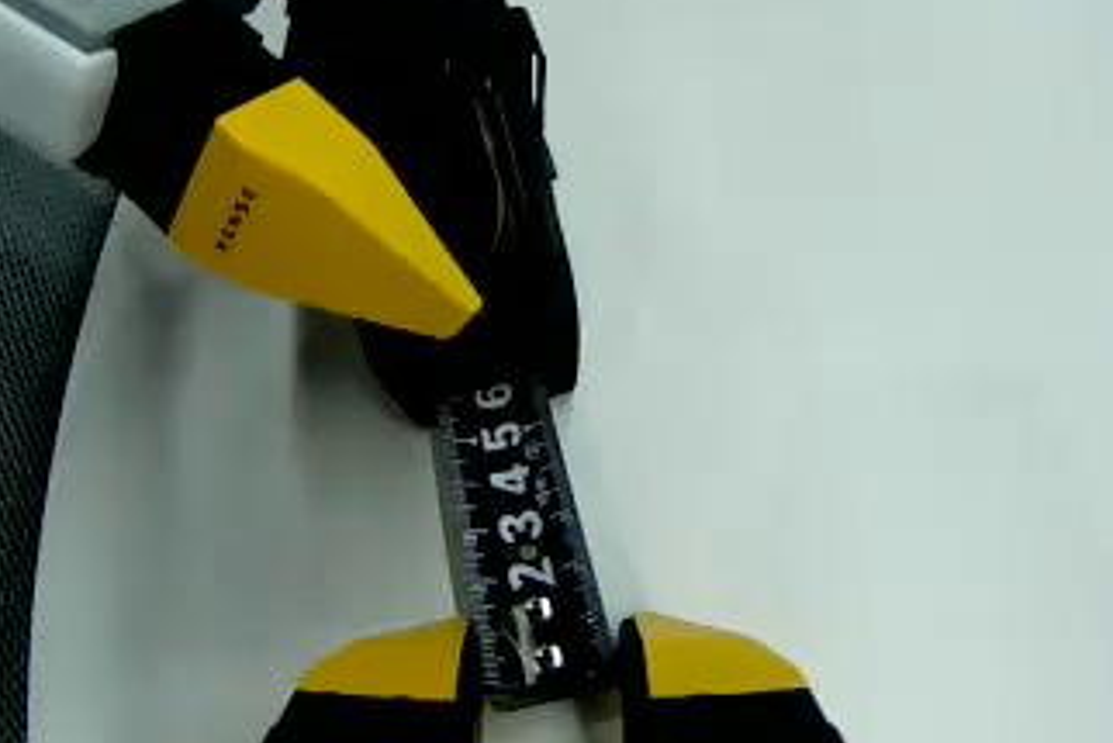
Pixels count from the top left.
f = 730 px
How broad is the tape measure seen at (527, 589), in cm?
2.3 centimeters
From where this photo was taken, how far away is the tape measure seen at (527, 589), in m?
0.119 meters
